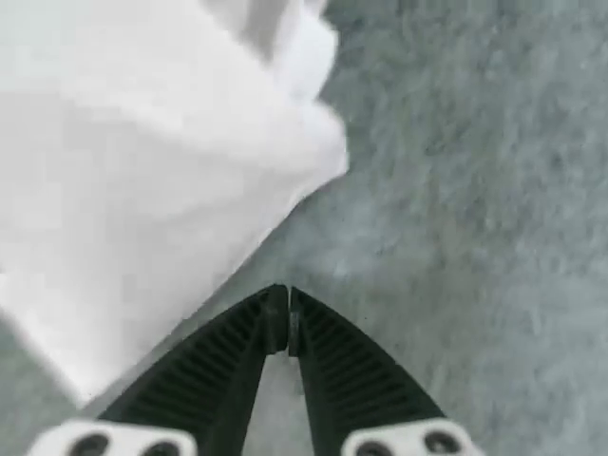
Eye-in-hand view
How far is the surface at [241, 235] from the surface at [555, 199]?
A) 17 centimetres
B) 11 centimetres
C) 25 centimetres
B) 11 centimetres
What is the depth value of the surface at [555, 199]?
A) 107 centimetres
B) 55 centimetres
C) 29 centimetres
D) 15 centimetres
D) 15 centimetres
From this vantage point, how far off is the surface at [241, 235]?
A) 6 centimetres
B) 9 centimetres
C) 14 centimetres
C) 14 centimetres
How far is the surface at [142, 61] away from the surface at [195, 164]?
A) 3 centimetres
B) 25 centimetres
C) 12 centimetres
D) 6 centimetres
A) 3 centimetres
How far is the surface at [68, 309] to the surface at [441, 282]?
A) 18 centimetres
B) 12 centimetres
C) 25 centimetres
B) 12 centimetres
